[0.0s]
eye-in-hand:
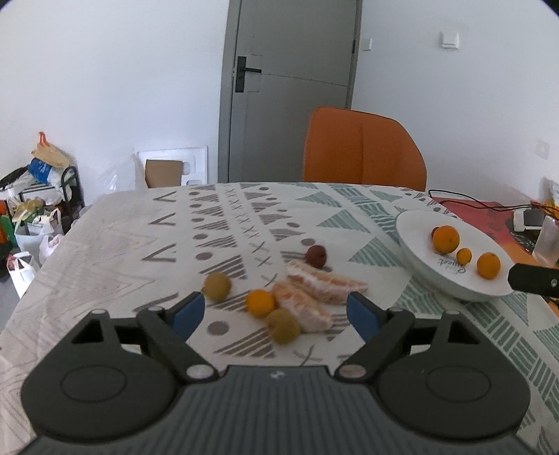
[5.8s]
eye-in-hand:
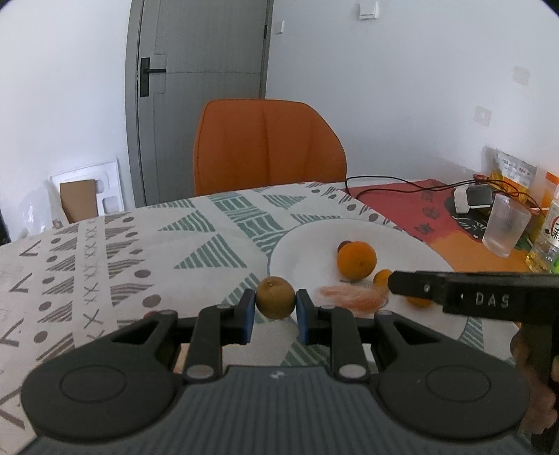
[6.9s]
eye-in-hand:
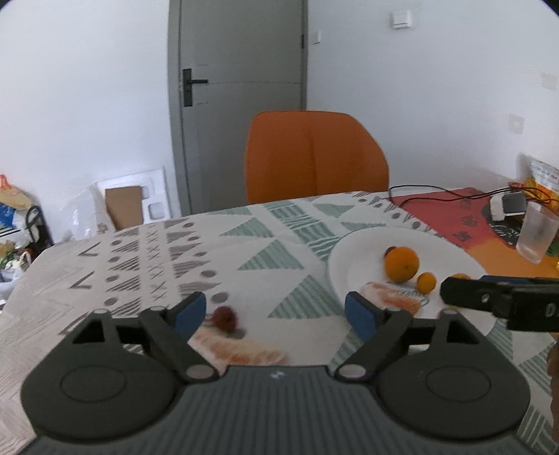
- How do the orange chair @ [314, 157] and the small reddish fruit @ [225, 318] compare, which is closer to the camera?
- the small reddish fruit
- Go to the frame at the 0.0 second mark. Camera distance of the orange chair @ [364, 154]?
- 31.6 inches
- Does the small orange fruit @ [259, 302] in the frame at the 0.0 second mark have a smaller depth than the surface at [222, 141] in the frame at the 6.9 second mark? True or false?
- true
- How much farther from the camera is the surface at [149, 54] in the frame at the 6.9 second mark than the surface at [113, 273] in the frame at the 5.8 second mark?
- 33.3 inches
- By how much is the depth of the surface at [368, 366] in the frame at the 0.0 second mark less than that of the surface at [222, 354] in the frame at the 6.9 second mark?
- 5.1 inches
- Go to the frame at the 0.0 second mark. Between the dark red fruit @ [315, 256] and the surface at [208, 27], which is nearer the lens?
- the dark red fruit @ [315, 256]
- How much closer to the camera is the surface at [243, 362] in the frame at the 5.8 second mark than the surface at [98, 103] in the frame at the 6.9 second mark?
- 36.1 inches
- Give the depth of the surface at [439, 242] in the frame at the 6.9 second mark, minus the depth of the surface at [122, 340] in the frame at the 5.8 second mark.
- 9.1 inches
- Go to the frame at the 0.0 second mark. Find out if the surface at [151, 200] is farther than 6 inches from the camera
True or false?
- true
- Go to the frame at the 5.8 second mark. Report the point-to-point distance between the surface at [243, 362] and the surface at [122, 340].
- 5.1 inches
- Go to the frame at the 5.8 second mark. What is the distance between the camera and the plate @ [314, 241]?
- 11.4 inches
